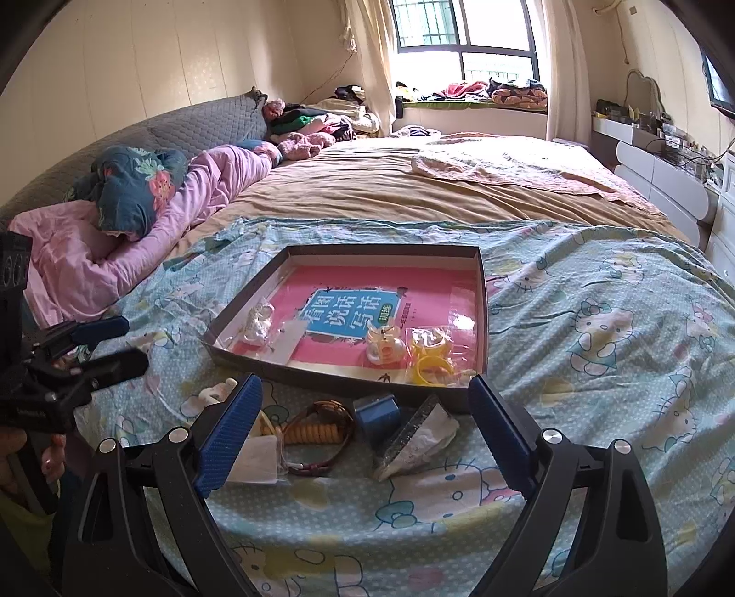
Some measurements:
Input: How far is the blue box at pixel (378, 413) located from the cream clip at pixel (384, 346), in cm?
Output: 8.0 cm
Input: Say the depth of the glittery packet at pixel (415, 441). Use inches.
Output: 7.2 in
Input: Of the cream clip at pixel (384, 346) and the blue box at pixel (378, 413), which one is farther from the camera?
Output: the cream clip
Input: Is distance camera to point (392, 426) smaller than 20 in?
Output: yes
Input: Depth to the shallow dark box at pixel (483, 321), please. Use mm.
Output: 267 mm
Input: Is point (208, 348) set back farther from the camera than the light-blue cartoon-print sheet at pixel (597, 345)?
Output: yes
